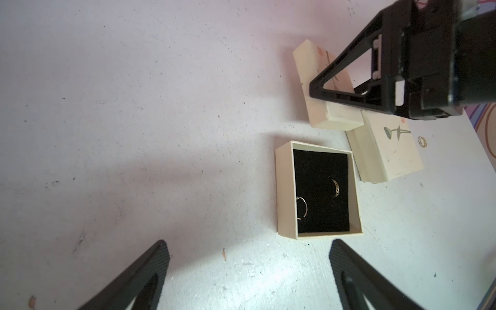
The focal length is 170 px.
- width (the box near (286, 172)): 3.6 in
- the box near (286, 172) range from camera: 7.0 in
